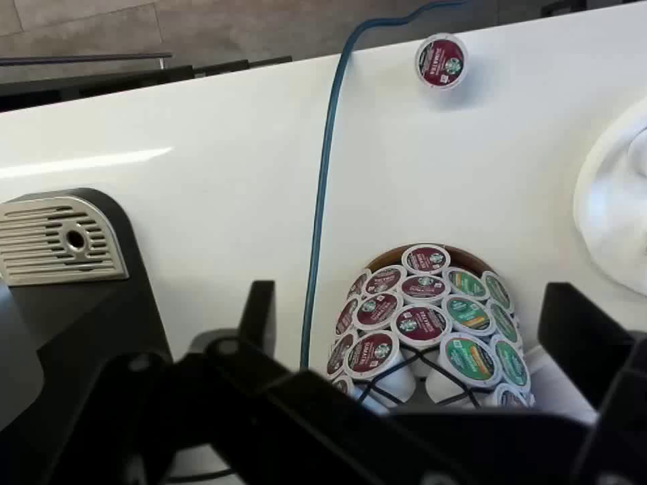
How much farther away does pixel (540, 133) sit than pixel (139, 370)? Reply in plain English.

Close to 0.402 m.

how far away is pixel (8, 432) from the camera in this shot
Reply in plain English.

About 0.562 m.

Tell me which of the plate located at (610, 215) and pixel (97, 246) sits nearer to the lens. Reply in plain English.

The plate located at (610, 215).

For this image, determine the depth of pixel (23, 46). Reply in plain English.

About 1.726 m from the camera.

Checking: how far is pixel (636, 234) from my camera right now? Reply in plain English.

Around 0.516 m.

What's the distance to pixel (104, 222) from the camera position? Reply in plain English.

Close to 0.641 m.

